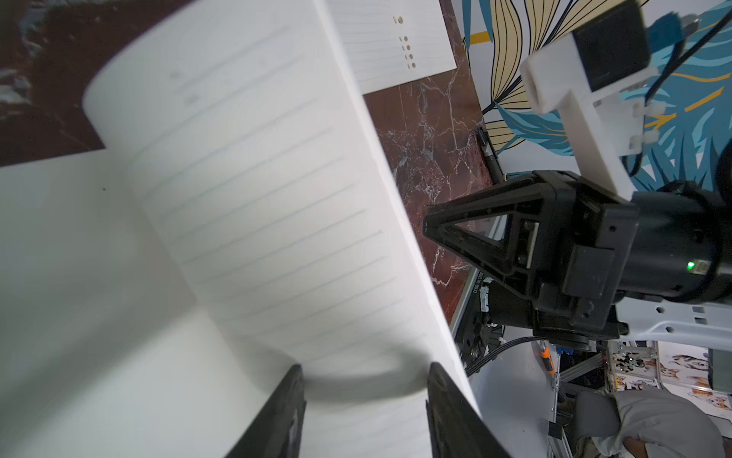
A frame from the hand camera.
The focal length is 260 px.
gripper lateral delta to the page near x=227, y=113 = Left by 3.3 centimeters
